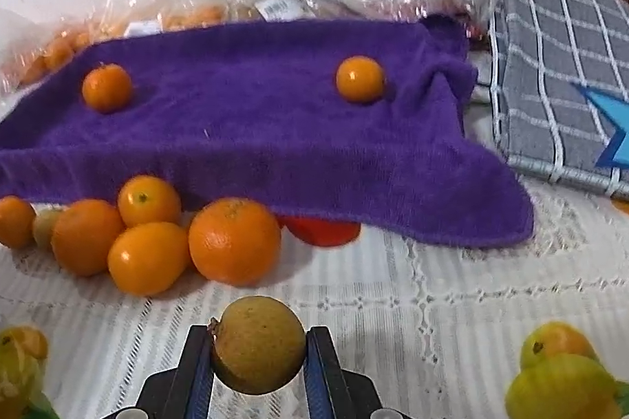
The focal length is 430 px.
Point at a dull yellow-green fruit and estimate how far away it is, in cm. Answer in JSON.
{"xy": [259, 335], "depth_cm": 10.5}
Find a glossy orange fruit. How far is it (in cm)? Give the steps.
Pixel: (233, 236)
Endpoints: (188, 242), (280, 242)
Apparent span = 280 - 188 = 92 px
Real span ~ 4.0 cm
Depth = focal length * real span / apparent span = 430 * 4.0 / 92 = 18.7 cm
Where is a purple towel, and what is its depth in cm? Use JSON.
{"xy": [233, 111], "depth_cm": 29.7}
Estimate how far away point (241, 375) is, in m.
0.105
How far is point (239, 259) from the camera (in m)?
0.176
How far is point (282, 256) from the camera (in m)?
0.201
